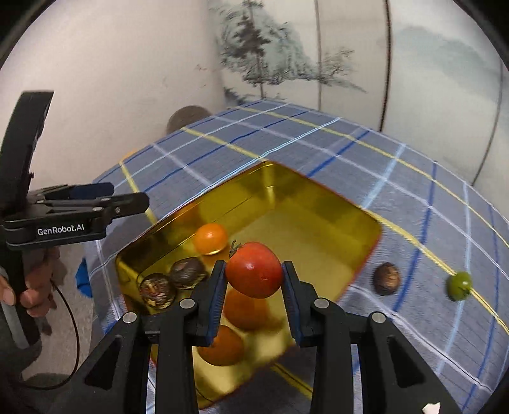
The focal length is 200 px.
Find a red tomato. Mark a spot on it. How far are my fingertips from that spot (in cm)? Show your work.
Where the fingertips would meet: pixel (254, 269), depth ≈ 12.9 cm
Red tomato: pixel (253, 270), depth ≈ 10.0 cm
Ahead = object depth - fingertip depth = 10.0 - 12.9 = -2.9 cm
Right of the fingertips ≈ -0.1 cm
Down from the fingertips ≈ -0.8 cm
Total distance = √(ahead² + right² + down²) = √((-2.9)² + (-0.1)² + (-0.8)²) = 3.0 cm
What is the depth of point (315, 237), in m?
0.225
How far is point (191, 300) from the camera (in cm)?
7.7
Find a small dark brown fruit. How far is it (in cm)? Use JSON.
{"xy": [386, 275], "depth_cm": 16.0}
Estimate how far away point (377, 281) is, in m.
0.164
